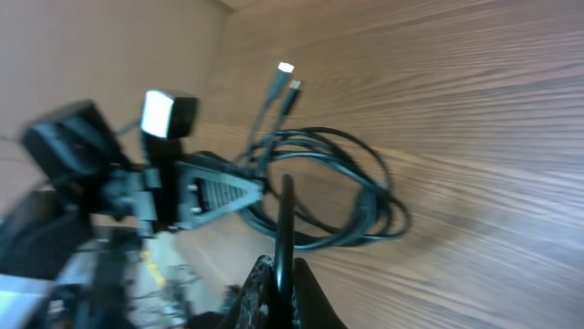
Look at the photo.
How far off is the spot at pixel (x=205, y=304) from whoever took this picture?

Depth: 0.772 metres.

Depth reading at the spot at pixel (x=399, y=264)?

Its depth is about 0.416 metres.

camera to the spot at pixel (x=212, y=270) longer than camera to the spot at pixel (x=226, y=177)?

yes

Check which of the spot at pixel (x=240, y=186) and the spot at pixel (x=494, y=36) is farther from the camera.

The spot at pixel (x=494, y=36) lies farther out.

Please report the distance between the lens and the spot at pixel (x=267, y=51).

Looks like 0.773 metres.

